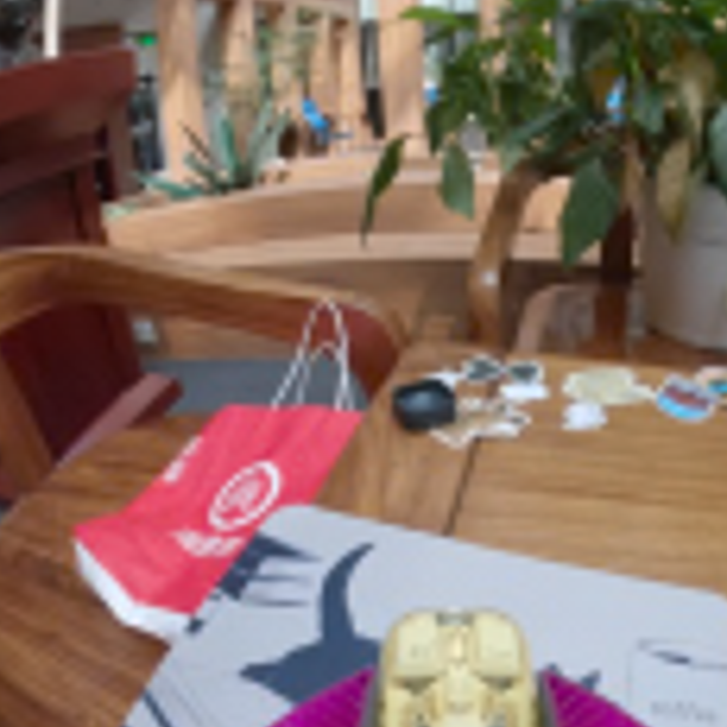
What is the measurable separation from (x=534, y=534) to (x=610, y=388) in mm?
170

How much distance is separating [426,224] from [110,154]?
5287mm

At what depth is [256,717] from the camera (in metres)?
0.193

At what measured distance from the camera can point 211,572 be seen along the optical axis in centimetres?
44.1

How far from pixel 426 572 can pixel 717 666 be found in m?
0.147

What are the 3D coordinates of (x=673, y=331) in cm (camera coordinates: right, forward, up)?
(48.7, 78.9, 6.9)

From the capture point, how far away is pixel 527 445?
1.117 ft

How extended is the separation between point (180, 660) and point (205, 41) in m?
6.287

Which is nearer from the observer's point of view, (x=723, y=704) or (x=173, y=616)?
(x=723, y=704)

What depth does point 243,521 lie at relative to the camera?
1.631 feet

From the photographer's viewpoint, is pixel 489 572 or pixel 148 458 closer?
pixel 489 572

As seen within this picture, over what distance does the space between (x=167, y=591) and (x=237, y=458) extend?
19.0 centimetres

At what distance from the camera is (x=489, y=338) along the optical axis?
0.705 m

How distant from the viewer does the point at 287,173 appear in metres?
2.958

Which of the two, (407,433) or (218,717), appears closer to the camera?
(218,717)

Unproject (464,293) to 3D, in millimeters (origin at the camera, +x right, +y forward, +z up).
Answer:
(268, 1489, 194)

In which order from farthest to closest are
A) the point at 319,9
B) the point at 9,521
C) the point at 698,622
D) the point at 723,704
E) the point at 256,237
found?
the point at 319,9
the point at 256,237
the point at 9,521
the point at 698,622
the point at 723,704

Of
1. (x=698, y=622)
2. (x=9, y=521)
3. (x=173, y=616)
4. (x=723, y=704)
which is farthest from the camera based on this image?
(x=9, y=521)

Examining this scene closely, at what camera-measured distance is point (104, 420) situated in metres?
1.404

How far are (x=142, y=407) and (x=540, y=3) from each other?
1.347m

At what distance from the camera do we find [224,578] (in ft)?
0.878

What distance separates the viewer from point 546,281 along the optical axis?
132.5 cm

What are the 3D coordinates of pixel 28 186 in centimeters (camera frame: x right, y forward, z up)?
(-83.0, 110.2, 47.2)
